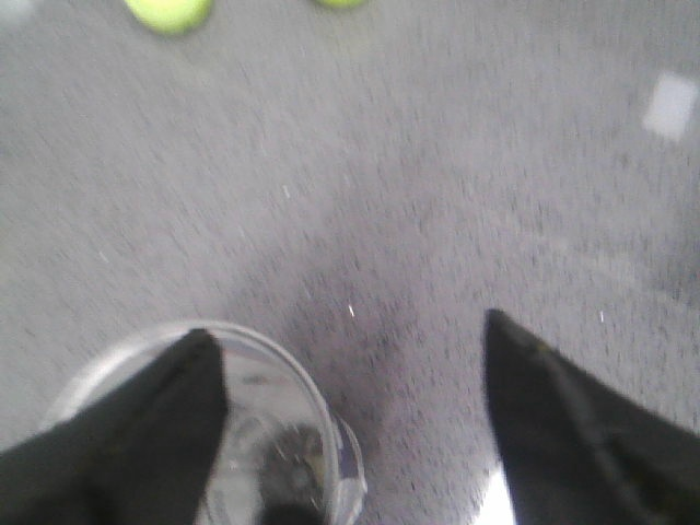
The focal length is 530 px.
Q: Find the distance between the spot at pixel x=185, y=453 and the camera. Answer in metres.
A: Roughly 0.097 metres.
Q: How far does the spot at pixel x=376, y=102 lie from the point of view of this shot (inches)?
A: The camera is 16.3 inches from the spot at pixel x=376, y=102.
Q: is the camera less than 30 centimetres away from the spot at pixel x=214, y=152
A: No.
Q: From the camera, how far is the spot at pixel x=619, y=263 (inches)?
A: I'd say 13.7 inches.
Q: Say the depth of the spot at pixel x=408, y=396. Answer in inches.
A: Maybe 12.8 inches.
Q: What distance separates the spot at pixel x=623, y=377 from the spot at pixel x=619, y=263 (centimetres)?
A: Looks like 7.3 centimetres.
